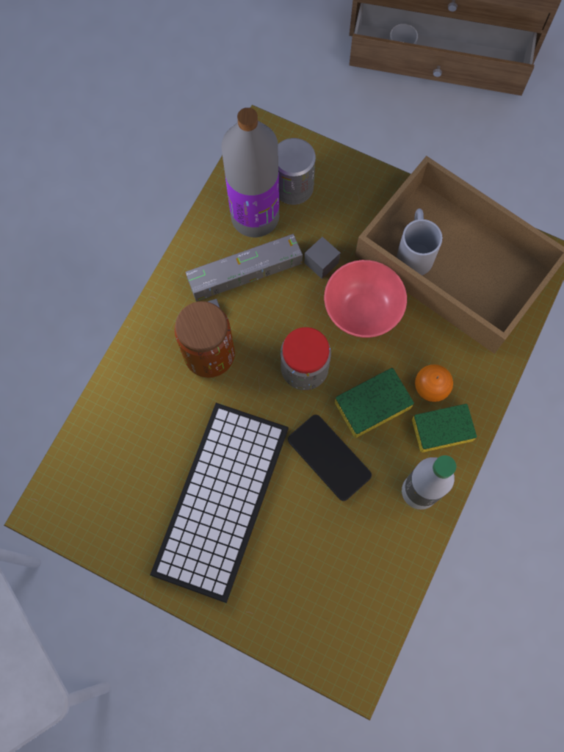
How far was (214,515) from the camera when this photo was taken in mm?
1358

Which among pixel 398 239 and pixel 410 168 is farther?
pixel 410 168

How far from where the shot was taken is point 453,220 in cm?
151.6

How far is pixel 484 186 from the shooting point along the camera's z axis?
2598 mm

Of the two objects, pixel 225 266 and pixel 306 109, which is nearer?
pixel 225 266

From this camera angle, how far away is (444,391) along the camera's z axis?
1.378 m

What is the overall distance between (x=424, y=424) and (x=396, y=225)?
1.237ft

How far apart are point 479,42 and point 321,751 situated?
218.5cm

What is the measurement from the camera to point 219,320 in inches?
51.60

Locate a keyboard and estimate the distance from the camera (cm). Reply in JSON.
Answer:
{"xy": [219, 502], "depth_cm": 136.3}

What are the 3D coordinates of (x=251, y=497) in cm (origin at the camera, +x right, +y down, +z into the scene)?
(-5.0, 19.8, 136.2)

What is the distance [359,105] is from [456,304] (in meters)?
1.491

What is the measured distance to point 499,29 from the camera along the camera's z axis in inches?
103.87

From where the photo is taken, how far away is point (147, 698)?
7.159 feet

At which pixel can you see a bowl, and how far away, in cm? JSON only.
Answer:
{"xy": [365, 298], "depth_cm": 147.3}

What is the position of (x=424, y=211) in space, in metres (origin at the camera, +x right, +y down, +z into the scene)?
(0.259, -0.299, 1.522)

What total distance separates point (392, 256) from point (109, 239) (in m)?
1.359

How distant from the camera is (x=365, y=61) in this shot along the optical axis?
266.8cm

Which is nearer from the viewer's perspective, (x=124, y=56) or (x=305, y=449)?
(x=305, y=449)
